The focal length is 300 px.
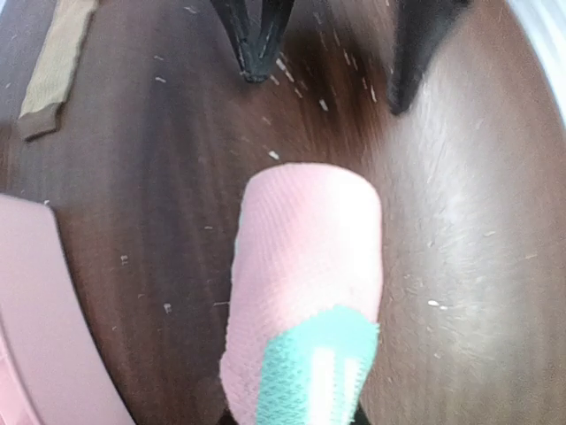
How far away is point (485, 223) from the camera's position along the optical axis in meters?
0.148

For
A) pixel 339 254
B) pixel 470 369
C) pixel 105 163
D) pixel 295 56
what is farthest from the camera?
pixel 105 163

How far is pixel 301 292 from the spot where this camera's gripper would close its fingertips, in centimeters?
5.0

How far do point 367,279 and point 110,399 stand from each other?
217 millimetres

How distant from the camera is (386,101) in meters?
0.161

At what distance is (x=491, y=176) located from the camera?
14.8 centimetres

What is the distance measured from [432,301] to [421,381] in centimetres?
5.0

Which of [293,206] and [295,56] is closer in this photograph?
[293,206]

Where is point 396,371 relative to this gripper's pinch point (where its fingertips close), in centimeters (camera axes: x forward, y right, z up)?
(5.8, 6.1, -3.4)

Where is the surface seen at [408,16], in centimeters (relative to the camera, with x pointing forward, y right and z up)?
(7.9, 4.0, 6.9)

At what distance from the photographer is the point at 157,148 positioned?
0.608 ft

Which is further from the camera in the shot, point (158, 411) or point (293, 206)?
point (158, 411)

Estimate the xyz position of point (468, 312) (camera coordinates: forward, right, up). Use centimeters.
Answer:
(14.7, 10.3, -5.2)

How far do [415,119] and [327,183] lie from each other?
4.52 inches

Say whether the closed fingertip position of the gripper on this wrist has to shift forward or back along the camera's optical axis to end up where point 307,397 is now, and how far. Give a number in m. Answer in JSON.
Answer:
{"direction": "back", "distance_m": 0.044}

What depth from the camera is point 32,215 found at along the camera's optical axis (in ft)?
0.559

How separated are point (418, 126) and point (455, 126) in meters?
0.024

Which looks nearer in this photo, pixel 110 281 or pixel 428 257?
pixel 428 257

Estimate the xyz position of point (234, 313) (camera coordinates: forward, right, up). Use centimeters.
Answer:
(6.8, -1.3, -2.2)

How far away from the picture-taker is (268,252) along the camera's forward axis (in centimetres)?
6.9

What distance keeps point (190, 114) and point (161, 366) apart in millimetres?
173

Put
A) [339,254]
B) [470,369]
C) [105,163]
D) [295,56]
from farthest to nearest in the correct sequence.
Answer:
[105,163]
[295,56]
[470,369]
[339,254]

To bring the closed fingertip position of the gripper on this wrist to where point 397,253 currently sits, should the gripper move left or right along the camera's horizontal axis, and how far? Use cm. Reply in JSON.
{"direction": "right", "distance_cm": 5.7}

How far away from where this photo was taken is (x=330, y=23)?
0.170m

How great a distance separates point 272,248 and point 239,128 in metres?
0.127

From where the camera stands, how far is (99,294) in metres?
0.188

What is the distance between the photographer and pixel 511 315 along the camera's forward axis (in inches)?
5.55
